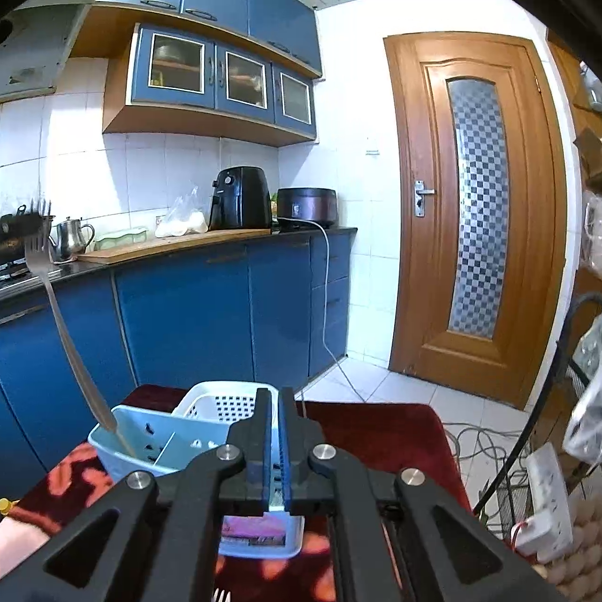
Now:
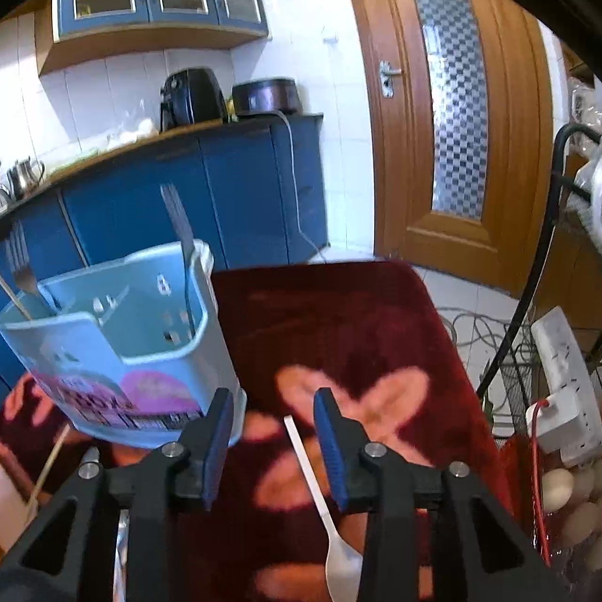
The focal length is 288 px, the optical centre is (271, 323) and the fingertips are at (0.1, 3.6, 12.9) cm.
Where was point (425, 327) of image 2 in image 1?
[442, 466]
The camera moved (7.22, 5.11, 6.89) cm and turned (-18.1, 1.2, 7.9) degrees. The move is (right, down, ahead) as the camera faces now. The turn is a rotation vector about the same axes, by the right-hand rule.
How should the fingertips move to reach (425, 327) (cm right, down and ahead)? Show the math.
Same point in image 1: (442, 466)
Lens distortion: too large to triangulate
Depth by eye ≈ 27.7 cm
Right of the camera ≈ 16.5 cm
Down from the camera ≈ 0.5 cm
From the fingertips = (right, down, depth) − fingertips = (16.5, 0.5, 27.7) − (0.1, 3.6, 12.9) = (16.4, -3.1, 14.8) cm
Between the fingers? no
